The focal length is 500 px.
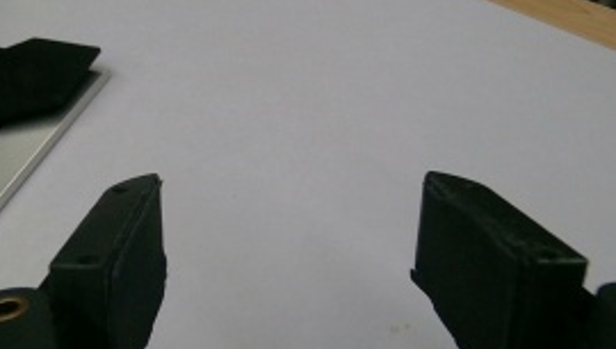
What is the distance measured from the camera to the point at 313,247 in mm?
222

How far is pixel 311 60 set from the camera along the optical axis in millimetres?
312

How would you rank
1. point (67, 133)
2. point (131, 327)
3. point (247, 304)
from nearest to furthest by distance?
point (131, 327) < point (247, 304) < point (67, 133)

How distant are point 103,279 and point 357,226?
0.571ft

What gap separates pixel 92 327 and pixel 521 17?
37.2 centimetres

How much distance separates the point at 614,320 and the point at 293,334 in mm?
142

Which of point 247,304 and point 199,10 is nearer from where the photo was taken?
point 247,304

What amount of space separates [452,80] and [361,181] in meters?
0.104

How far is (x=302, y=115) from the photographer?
278 millimetres

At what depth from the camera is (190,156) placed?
0.249 m

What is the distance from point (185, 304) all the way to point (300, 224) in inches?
2.48

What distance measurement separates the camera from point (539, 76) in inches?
12.64

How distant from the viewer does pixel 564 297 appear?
0.073 meters

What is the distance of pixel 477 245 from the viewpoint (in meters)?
0.083

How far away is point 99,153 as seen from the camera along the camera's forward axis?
24.5 centimetres

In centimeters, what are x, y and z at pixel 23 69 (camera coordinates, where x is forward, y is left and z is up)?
(27.3, 16.7, 6.2)

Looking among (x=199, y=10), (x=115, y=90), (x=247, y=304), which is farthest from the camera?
(x=199, y=10)

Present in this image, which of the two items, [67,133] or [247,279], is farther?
[67,133]

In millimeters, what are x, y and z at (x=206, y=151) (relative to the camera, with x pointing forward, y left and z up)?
(253, 53, 12)

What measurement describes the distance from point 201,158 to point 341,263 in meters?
0.088

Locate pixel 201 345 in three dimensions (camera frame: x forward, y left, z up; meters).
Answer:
(0.187, 0.041, -0.066)

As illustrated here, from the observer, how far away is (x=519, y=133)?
0.932 feet

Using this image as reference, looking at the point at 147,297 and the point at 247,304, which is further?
the point at 247,304
